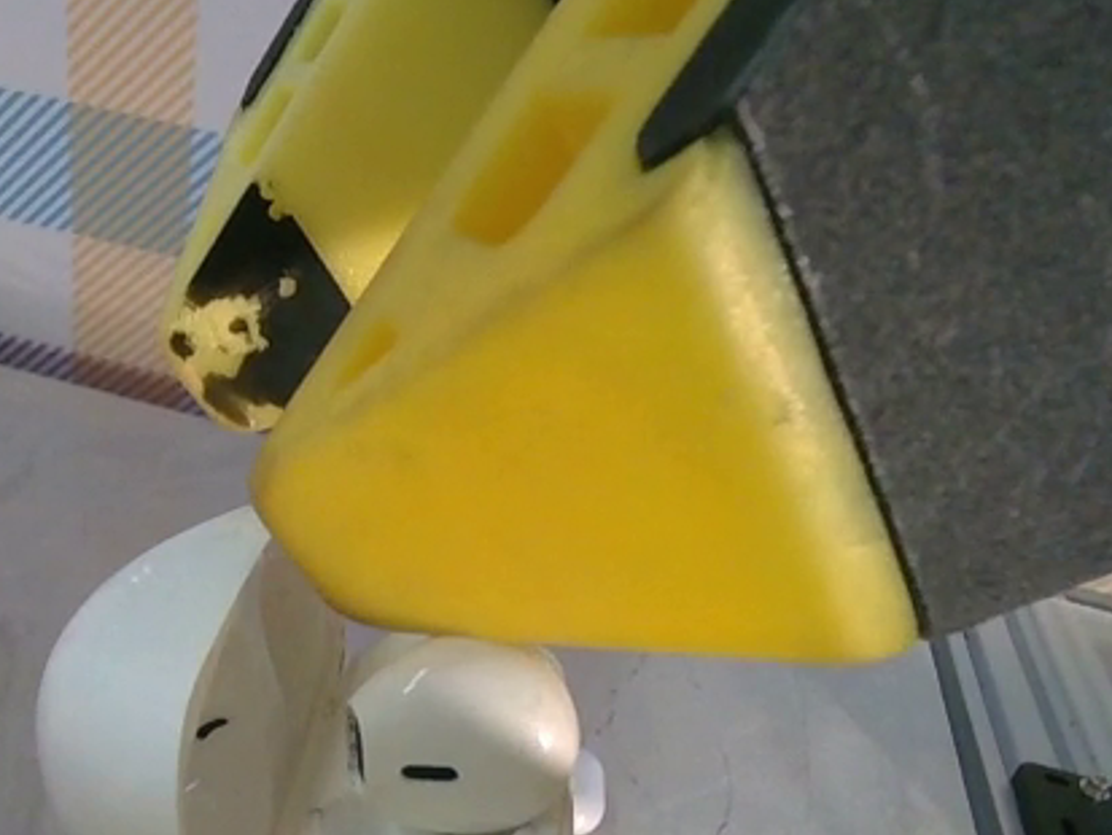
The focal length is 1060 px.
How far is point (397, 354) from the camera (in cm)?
6.2
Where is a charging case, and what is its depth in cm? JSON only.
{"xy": [208, 804], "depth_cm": 6.6}
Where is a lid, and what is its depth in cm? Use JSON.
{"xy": [192, 680], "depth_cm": 6.5}
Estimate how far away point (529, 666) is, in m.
0.07
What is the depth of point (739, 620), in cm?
6.2
